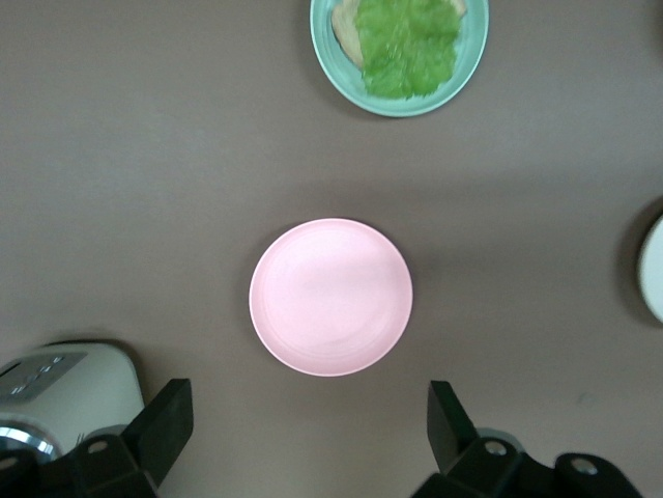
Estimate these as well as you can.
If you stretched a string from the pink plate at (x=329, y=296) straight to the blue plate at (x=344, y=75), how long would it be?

26.4 cm

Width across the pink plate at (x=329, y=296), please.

20.1 cm

